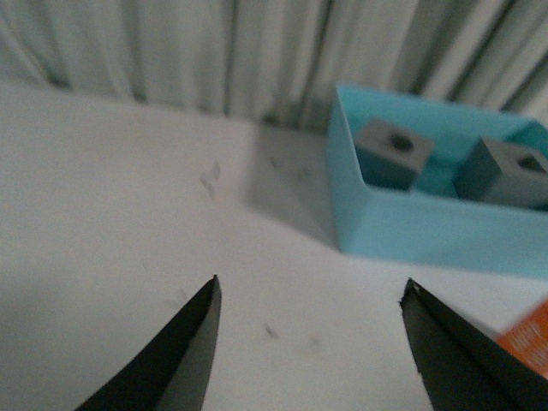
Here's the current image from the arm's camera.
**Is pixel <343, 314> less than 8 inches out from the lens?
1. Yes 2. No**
2.

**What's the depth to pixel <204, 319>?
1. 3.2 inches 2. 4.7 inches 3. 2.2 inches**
1.

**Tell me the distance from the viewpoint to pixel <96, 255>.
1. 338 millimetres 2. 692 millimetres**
1.

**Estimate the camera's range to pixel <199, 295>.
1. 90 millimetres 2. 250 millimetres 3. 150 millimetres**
1.

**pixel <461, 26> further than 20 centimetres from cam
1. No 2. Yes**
2.

